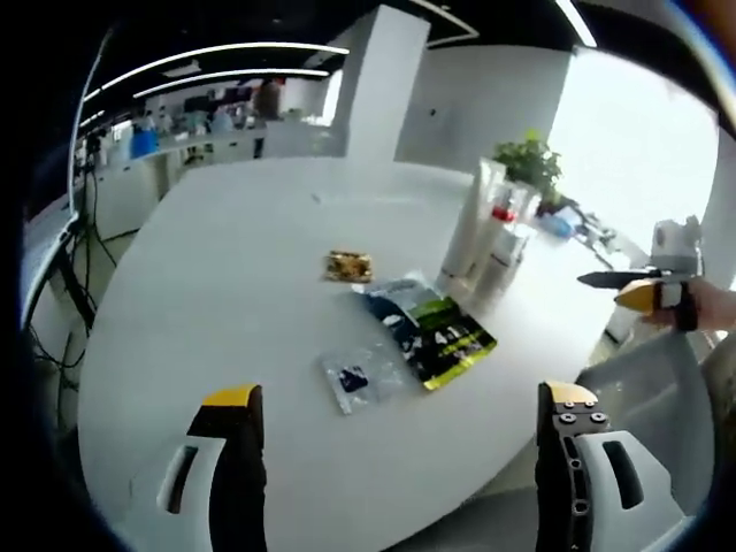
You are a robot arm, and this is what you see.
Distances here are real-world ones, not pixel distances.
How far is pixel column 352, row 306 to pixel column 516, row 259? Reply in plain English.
About 21.2 cm, straight-line.
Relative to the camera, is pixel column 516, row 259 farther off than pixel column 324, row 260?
no
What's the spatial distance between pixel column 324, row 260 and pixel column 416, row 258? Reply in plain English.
Straight line: 14.7 cm.
